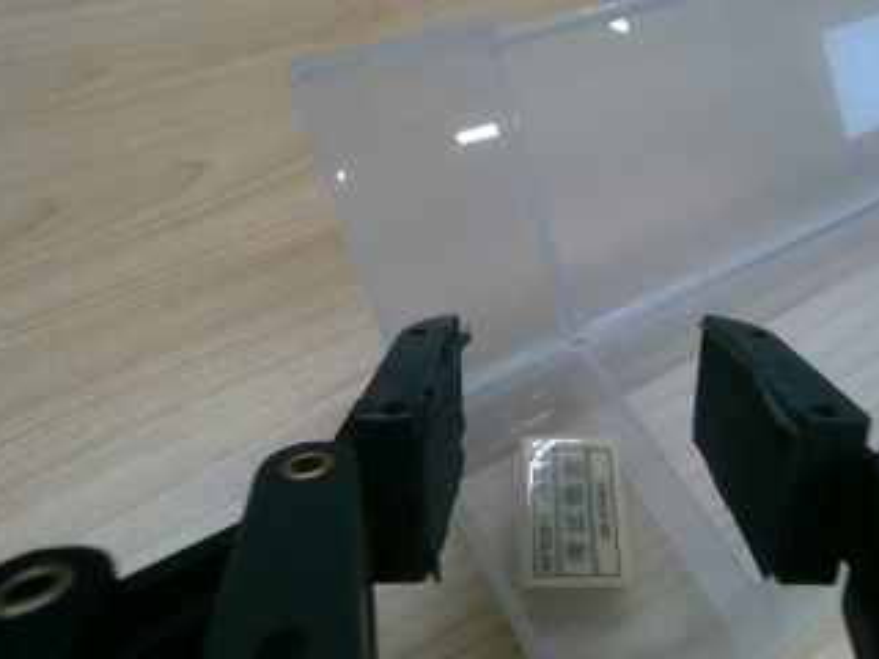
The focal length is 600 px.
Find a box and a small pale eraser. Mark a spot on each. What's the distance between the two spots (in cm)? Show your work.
Box: pixel (616, 171), depth ≈ 14.3 cm
Small pale eraser: pixel (572, 512), depth ≈ 13.8 cm
Offset across the image ≈ 8.1 cm
Depth offset = 14.3 − 13.8 = 0.5 cm
Total distance = √(offset across the image² + depth offset²) = √(8.1² + 0.5²) = 8.1 cm
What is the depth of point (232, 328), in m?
0.159
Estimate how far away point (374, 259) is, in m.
0.118
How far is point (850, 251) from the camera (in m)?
0.188
